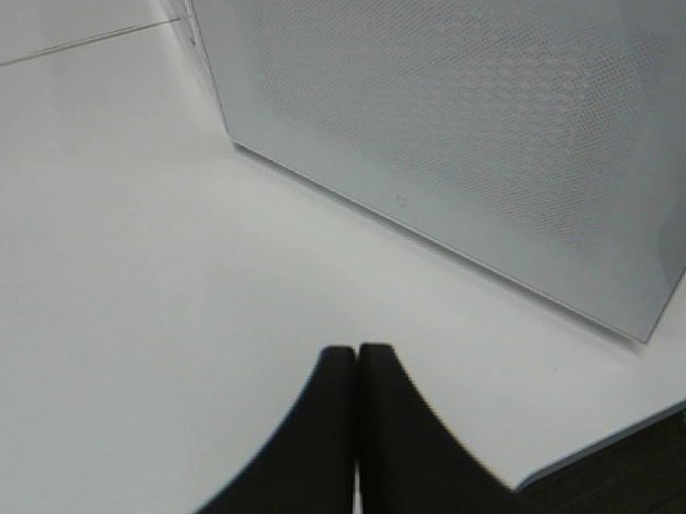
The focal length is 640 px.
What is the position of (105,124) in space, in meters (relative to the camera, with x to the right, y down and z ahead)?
(-0.211, -0.118, 0.569)

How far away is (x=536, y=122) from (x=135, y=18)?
0.52m

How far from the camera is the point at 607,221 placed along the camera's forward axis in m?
0.32

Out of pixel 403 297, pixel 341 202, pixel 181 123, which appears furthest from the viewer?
pixel 181 123

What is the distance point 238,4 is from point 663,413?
0.36m

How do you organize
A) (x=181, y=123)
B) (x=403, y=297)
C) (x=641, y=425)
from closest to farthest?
1. (x=641, y=425)
2. (x=403, y=297)
3. (x=181, y=123)

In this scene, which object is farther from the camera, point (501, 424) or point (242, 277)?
point (242, 277)

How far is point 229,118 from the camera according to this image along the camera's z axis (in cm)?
51.4

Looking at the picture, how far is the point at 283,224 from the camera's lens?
479 millimetres

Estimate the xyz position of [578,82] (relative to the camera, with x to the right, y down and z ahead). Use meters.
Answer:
(0.105, -0.078, 0.282)

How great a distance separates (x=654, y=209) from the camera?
0.984 feet

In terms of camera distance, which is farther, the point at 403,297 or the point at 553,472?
the point at 403,297

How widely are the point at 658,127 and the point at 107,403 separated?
33.9 centimetres

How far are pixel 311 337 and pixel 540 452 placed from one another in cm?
15.2

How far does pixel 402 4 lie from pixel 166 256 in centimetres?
25.3

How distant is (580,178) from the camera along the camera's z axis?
1.041 ft

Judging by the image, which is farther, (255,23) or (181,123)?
(181,123)

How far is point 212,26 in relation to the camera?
1.454 feet

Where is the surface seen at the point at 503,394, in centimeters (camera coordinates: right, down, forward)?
(9.5, 8.1, 38.1)

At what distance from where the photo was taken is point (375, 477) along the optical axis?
0.277 ft

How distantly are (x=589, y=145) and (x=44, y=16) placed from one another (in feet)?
2.05

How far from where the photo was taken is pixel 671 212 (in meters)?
0.29

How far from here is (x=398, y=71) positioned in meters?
0.35
